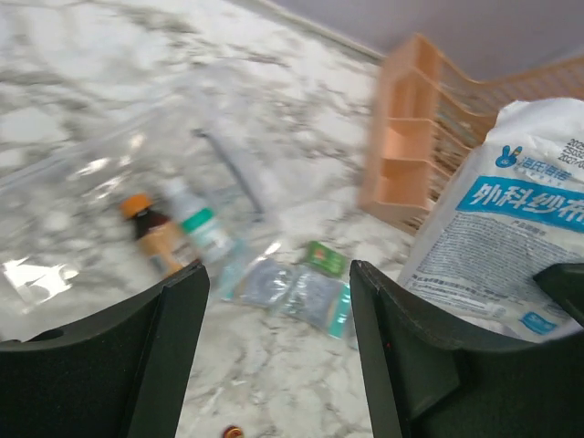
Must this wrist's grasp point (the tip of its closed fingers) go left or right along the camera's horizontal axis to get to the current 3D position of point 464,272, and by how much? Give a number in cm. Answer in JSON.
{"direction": "right", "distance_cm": 8.3}

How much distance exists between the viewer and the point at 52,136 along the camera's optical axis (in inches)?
14.38

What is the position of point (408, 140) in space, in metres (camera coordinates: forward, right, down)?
(0.630, 0.199, -0.146)

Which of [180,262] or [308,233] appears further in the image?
[308,233]

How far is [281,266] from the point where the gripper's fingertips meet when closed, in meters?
0.340

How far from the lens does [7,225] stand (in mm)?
332

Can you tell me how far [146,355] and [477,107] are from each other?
0.828 m

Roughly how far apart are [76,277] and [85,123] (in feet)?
0.545

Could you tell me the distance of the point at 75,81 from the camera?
0.387 metres

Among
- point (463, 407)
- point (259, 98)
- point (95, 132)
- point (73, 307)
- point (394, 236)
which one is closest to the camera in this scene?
point (463, 407)

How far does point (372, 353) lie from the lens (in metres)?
0.111

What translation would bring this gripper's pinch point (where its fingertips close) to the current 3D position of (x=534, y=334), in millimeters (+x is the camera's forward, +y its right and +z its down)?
(29, 127, 37)

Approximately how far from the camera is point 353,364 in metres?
0.520

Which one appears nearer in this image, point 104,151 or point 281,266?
point 104,151

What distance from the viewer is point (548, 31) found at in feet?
2.164

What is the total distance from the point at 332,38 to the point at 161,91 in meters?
0.345

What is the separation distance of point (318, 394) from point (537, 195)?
0.427 m

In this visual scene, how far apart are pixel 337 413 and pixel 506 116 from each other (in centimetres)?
47.2

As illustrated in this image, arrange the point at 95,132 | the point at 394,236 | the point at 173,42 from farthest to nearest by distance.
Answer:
1. the point at 394,236
2. the point at 173,42
3. the point at 95,132

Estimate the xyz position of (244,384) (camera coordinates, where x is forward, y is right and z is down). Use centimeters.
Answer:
(42.6, -6.1, 19.2)

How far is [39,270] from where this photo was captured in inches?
13.30

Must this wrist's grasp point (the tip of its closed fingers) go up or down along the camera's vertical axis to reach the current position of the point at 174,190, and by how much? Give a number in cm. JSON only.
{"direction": "up", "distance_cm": 5.5}

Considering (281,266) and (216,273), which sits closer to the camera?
(216,273)

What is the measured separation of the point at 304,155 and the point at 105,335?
19.34 inches

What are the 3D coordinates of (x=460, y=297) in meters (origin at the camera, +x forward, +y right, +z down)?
(0.170, 0.079, 0.035)

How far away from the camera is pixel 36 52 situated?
372 millimetres

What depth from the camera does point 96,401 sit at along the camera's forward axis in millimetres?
65
